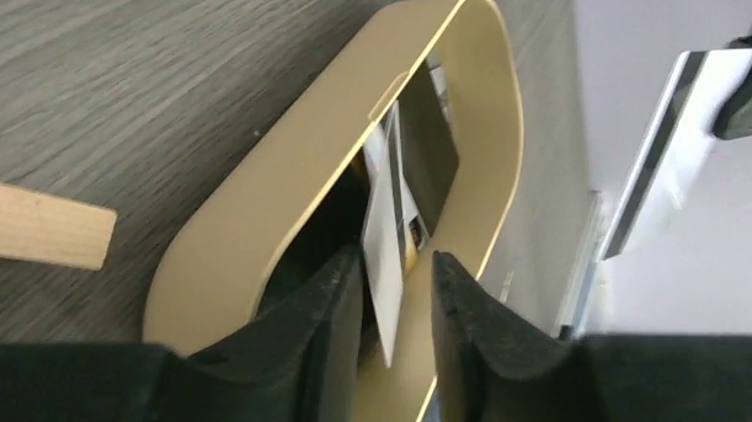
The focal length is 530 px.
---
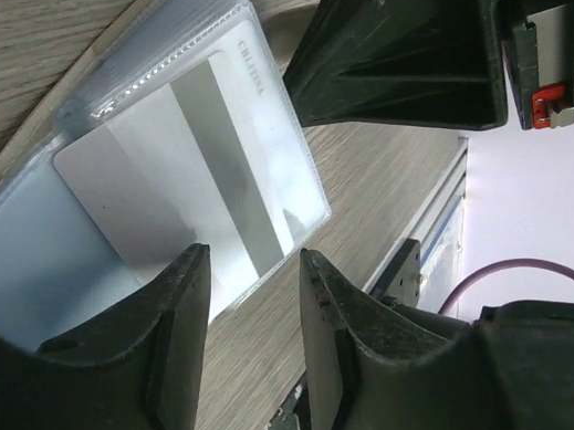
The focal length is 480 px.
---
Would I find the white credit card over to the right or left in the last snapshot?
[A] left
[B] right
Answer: A
